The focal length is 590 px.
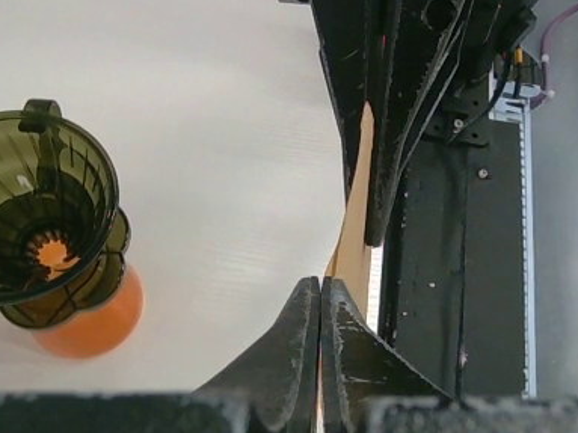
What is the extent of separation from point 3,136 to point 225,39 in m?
0.324

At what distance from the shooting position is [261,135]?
56.7cm

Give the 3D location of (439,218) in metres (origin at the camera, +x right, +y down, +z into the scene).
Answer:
(0.142, 0.001, 0.547)

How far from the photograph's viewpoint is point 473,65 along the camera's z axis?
1.867 feet

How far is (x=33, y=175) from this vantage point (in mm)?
349

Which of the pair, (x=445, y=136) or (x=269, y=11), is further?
(x=269, y=11)

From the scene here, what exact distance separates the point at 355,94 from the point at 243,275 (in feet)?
1.163

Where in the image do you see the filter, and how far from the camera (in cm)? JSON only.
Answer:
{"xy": [8, 208], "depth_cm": 35.1}

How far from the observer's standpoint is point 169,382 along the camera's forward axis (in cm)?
46.7

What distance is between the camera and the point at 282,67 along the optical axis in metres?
0.602

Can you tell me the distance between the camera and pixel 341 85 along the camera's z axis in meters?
0.169

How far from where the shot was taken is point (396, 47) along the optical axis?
157 mm

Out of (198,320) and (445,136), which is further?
(445,136)

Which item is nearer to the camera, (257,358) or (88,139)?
(257,358)

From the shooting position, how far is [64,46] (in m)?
0.586

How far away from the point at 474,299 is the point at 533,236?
0.094m

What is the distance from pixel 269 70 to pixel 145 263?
232 mm

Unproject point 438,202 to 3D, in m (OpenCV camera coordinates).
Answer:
(0.142, -0.013, 0.553)
